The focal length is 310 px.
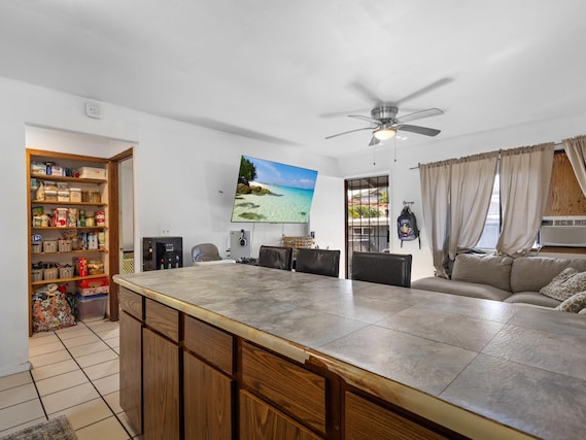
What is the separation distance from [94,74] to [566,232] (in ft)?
17.1

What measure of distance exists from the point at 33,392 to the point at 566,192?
577 cm

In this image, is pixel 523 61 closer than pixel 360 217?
Yes

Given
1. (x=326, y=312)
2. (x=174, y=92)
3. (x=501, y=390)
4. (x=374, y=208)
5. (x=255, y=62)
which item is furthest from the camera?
(x=374, y=208)

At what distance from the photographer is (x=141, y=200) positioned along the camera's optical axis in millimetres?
3364

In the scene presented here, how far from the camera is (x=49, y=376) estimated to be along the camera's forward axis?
8.29 ft

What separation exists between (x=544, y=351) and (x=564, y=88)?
10.4 ft

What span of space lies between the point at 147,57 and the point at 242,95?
0.90 meters

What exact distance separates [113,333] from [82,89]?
256 centimetres

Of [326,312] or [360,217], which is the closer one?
[326,312]

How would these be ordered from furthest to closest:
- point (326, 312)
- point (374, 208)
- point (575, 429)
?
point (374, 208), point (326, 312), point (575, 429)

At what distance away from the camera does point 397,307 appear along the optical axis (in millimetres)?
1245

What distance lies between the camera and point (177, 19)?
186cm

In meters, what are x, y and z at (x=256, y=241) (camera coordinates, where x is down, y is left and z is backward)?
(0.32, 0.53, -4.56)

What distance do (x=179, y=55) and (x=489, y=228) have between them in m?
4.29

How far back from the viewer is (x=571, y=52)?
7.32 feet

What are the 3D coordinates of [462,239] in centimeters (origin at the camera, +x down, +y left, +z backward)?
(27, -236, -426)

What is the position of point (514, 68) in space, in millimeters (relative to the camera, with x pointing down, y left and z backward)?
(-1216, -1780, -2469)

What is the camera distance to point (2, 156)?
2.56 meters

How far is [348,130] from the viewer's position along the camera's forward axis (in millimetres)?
4121

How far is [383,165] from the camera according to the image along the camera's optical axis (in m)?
5.27

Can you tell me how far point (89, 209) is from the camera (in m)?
4.23

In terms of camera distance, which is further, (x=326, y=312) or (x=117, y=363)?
(x=117, y=363)
